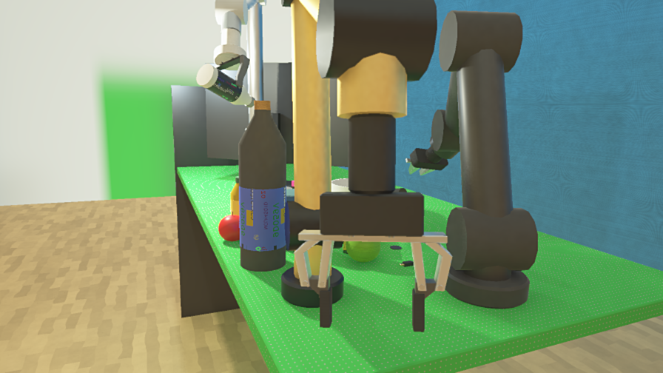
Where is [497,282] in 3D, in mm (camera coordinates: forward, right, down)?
(670, 263, 152)

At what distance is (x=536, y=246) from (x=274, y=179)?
0.445m

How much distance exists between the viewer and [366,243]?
0.813 m

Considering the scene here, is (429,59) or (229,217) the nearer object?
(429,59)

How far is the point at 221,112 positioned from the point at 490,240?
1.279 m

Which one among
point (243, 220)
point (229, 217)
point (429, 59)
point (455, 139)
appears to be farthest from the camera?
point (455, 139)

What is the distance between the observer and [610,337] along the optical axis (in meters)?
2.126

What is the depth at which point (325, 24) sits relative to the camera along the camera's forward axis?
1.149ft

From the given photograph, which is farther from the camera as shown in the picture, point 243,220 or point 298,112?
point 243,220

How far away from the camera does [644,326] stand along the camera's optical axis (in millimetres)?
2247

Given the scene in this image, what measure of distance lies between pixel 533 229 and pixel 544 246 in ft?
1.194

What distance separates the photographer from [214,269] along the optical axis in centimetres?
224.8

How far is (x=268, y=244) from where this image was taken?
0.776m

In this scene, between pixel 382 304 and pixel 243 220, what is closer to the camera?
pixel 382 304

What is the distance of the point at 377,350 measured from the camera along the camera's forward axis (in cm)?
53.4

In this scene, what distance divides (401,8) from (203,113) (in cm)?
190.0

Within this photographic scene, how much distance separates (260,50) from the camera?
1.391 metres

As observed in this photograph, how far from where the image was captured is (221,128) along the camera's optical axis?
1.680 meters

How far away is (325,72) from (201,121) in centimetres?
186.4

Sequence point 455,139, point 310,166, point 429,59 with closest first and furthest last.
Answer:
point 429,59, point 310,166, point 455,139

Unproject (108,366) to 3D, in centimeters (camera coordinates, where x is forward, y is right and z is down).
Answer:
(179.5, -94.8, 76.6)

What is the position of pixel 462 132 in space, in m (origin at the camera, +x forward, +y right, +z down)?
(0.726, 0.224, -0.093)

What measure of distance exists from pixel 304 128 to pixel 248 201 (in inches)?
7.82
